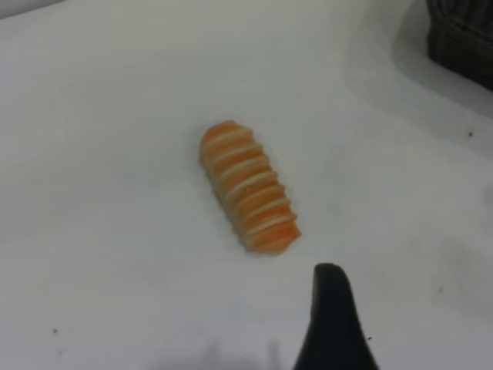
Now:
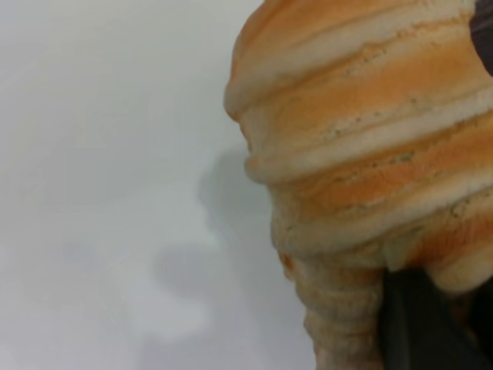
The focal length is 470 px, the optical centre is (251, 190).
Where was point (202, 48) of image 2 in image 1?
[227, 30]
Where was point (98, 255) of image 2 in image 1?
[158, 141]
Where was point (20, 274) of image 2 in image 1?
[111, 147]
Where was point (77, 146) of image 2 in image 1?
[149, 79]
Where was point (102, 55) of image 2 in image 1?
[167, 30]
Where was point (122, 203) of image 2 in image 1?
[173, 113]
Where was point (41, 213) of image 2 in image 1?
[125, 115]
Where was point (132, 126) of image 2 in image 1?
[182, 70]
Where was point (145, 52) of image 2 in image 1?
[193, 30]
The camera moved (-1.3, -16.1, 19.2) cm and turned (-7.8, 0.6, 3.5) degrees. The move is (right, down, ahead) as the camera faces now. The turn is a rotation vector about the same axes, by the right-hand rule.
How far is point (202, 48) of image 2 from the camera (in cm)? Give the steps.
Same point in image 1: (227, 30)
Lens distortion: small
With the camera's turn undone = (227, 30) rotated by (7.8, -0.6, -3.5) degrees = (208, -43)
Shift in y = -43 − 48 = -91 px
Pixels from centre = -43 − 190 = -233 px
Depth = (focal length × move down − pixels from centre × move ahead) / shift = (470 × (-16.1) − (-233) × 19.2) / (-91) = (-7567 − (-4473.6)) / (-91) = -3093.4 / (-91) = 34.0 cm
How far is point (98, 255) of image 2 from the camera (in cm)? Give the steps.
Same point in image 1: (158, 141)
Lens distortion: small
With the camera's turn undone = (158, 141) rotated by (7.8, -0.6, -3.5) degrees = (146, 81)
Shift in y = 81 − 255 = -174 px
Pixels from centre = 81 − 190 = -109 px
Depth = (focal length × move down − pixels from centre × move ahead) / shift = (470 × (-16.1) − (-109) × 19.2) / (-174) = (-7567 − (-2092.8)) / (-174) = -5474.2 / (-174) = 31.5 cm
